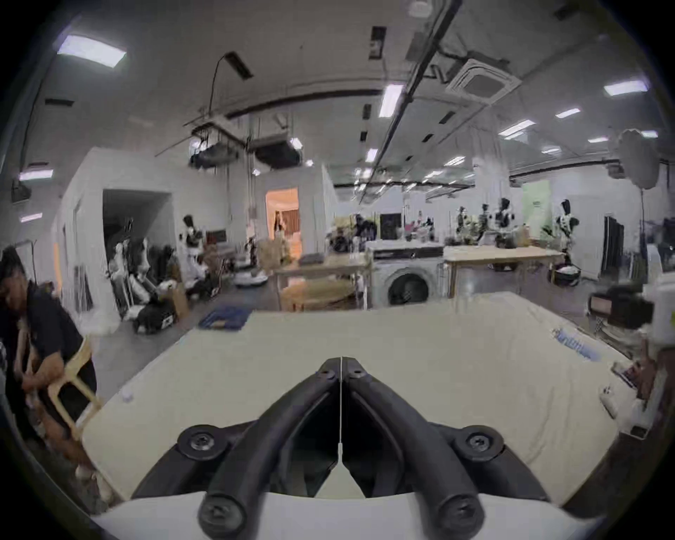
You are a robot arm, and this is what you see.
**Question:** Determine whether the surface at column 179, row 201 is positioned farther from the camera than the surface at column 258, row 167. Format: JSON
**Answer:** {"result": false}

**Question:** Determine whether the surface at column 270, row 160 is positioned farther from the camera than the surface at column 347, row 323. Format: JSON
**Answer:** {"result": true}

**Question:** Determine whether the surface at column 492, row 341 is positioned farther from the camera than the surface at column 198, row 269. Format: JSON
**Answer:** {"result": false}

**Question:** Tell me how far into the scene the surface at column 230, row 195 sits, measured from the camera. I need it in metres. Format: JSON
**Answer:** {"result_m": 5.4}

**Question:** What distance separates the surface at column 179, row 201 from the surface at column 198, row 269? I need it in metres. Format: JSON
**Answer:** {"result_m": 2.2}

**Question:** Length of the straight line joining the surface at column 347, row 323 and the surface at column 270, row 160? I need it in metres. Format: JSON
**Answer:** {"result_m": 5.7}

